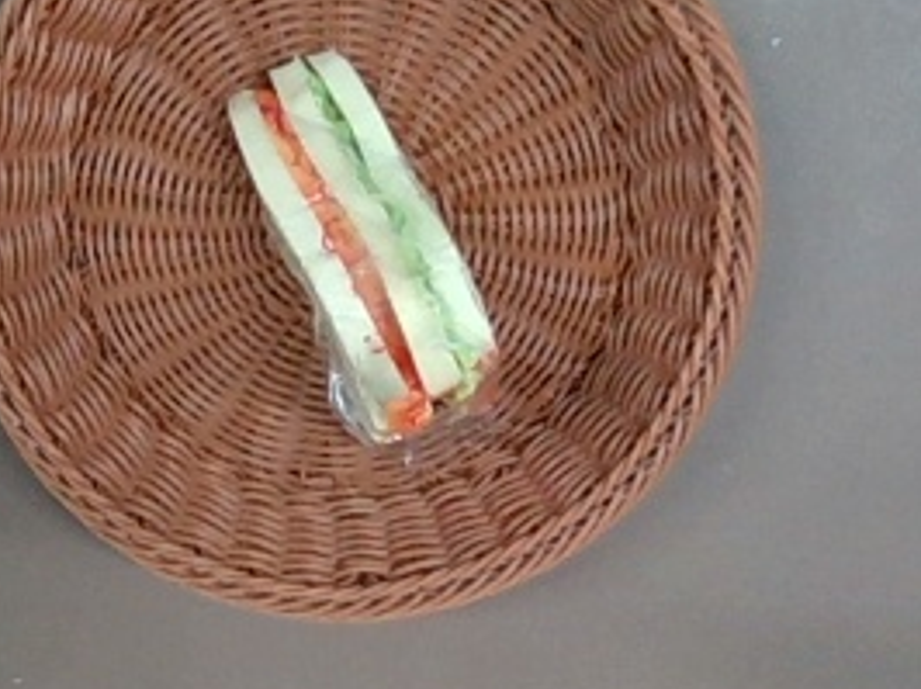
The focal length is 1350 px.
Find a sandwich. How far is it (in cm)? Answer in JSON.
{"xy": [365, 240], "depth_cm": 44.9}
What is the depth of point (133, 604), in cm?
58.8
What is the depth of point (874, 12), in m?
0.507
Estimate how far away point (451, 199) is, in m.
0.515
